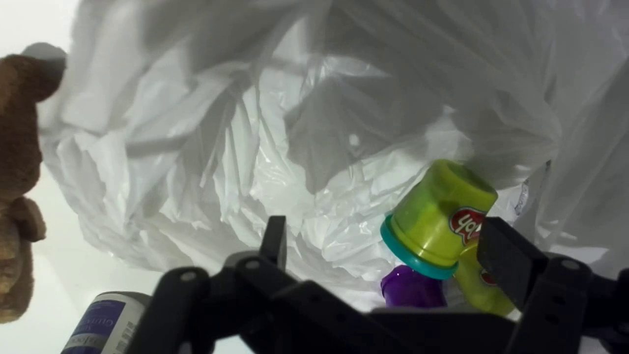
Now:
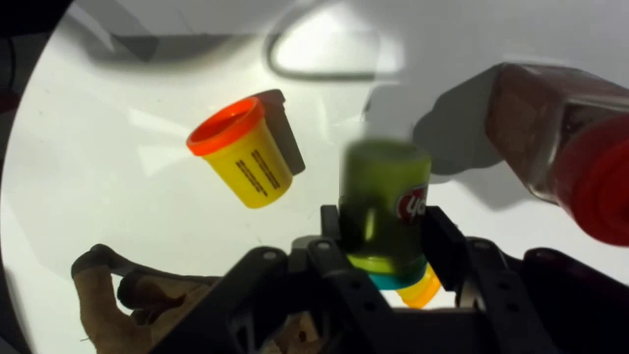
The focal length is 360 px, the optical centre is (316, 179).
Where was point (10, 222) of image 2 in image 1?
out of view
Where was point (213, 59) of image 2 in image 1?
out of view
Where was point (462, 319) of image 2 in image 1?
on the gripper
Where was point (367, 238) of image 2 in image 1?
moved
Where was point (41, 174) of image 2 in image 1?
out of view
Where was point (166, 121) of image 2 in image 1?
out of view
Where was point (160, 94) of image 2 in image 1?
out of view
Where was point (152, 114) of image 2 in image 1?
out of view
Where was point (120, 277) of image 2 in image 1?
out of view
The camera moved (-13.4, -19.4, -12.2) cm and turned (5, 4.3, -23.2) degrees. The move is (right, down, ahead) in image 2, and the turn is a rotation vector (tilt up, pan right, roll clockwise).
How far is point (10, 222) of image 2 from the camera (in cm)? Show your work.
Match in image 1: out of view, so can't triangulate
Depth by eye ≈ 32.1 cm
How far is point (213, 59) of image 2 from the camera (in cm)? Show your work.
Match in image 1: out of view, so can't triangulate
Depth by eye ≈ 22.4 cm
